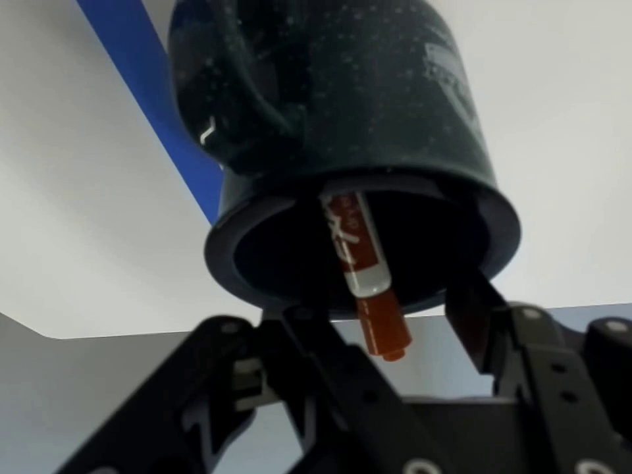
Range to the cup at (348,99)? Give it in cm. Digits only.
13.9
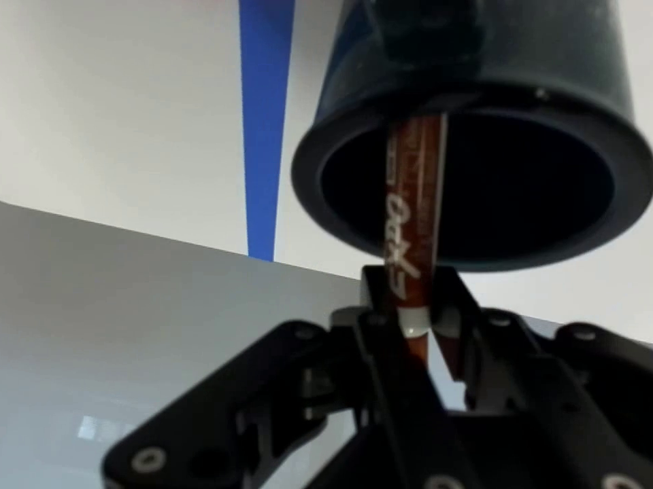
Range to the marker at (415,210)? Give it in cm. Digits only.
14.9
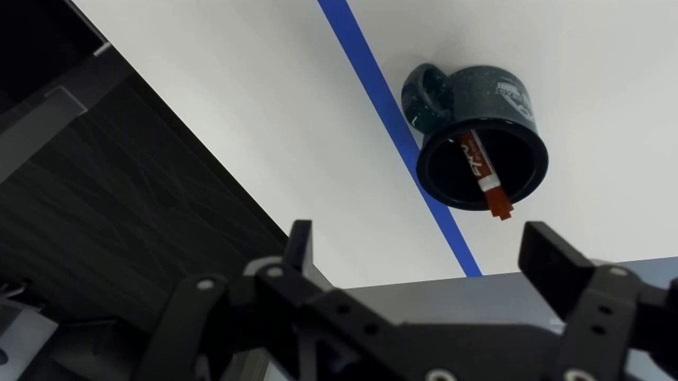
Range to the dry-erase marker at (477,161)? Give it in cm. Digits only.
33.7
